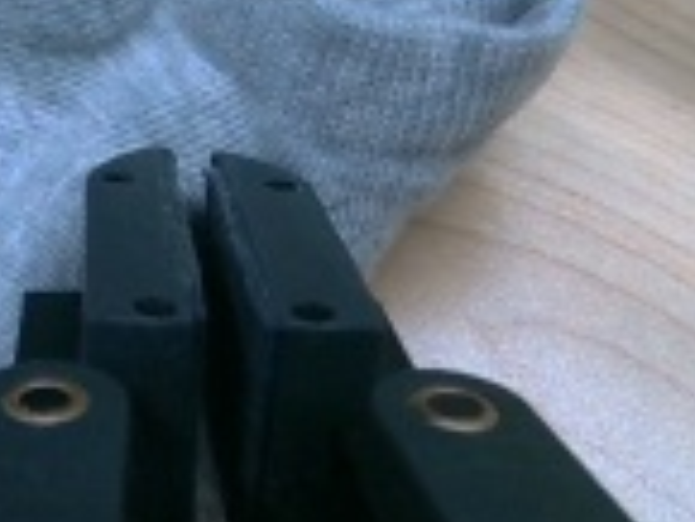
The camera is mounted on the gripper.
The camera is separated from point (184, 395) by 7.3 cm.
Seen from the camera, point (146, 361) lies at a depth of 7.1 cm.
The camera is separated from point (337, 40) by 9.0 cm.
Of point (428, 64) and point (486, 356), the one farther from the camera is point (486, 356).
